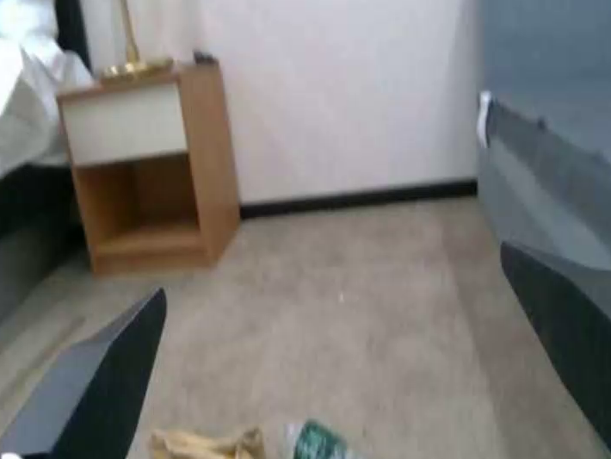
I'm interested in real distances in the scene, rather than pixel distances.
straight-line distance point x=410, y=48 to point x=449, y=364	32 inches
point x=200, y=151 / point x=71, y=316 distance	18 inches
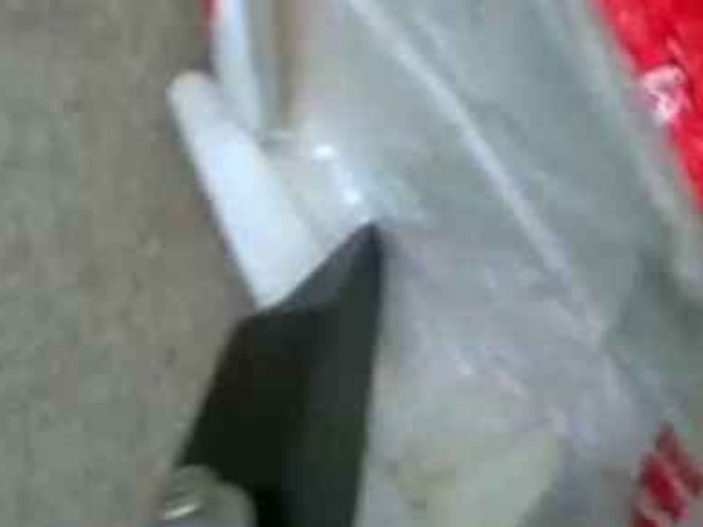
straight-line distance point x=640, y=338 to point x=115, y=184	3 inches
point x=278, y=438 / point x=113, y=277 distance	3 inches
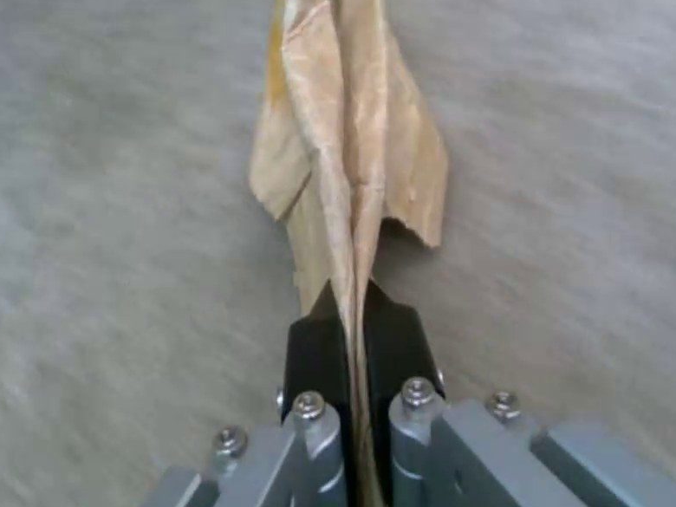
straight-line distance point x=93, y=453 to point x=518, y=96	8 inches
point x=527, y=58 / point x=84, y=170 distance	8 inches
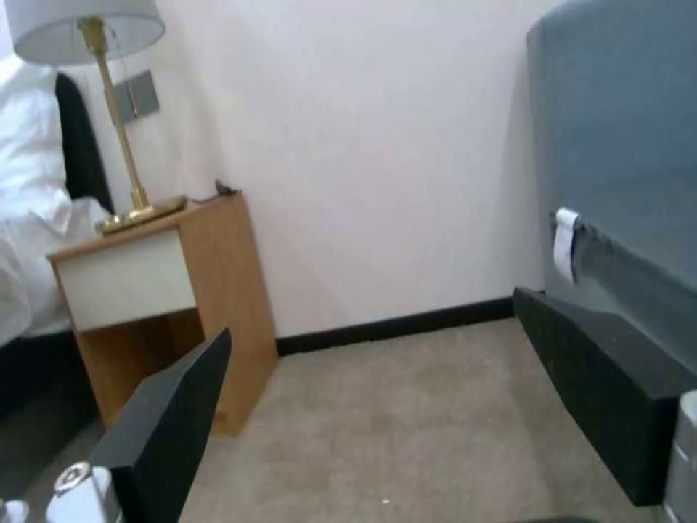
straight-line distance point x=364, y=240 to point x=572, y=287	22 inches
point x=518, y=49 / point x=191, y=73 distance	35 inches
